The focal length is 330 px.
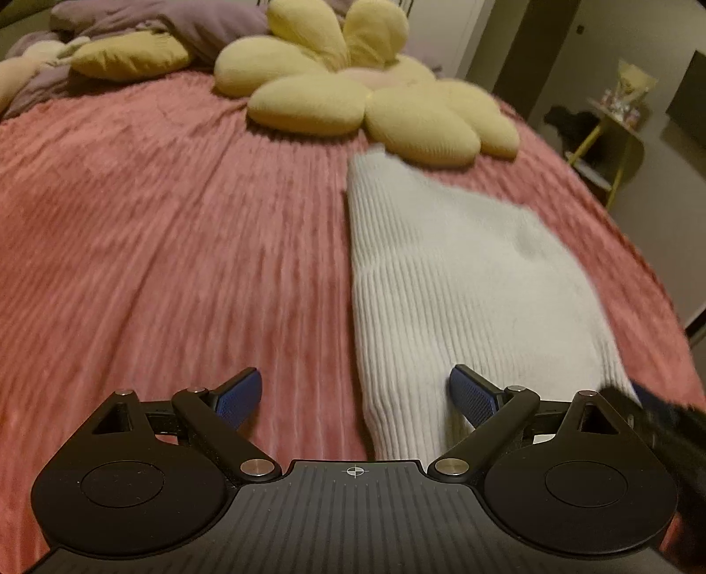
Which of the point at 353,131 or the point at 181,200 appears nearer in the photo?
the point at 181,200

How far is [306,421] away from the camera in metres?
0.156

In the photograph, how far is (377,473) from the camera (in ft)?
0.199

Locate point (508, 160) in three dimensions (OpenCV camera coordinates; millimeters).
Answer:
(240, -205, 447)

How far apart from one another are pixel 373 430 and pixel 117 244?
0.222 m

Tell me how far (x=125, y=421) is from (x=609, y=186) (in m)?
2.214

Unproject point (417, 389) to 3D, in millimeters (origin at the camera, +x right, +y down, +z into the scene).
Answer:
(27, 42, 137)

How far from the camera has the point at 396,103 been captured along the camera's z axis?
367 mm

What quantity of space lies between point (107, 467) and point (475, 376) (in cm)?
12.5

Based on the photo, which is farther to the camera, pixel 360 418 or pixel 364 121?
pixel 364 121

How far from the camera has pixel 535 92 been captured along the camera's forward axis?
2241 mm

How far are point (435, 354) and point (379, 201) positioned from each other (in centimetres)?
12.4

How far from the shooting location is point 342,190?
0.968ft

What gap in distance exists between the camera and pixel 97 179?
246 mm

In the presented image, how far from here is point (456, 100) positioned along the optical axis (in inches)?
17.40

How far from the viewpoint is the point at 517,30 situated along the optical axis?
91.30 inches

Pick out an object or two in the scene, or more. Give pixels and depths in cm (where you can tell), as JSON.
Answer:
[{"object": "white ribbed knit garment", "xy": [463, 283]}, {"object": "pink bedspread", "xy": [155, 265], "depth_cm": 19.7}]

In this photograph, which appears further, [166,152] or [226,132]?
[226,132]
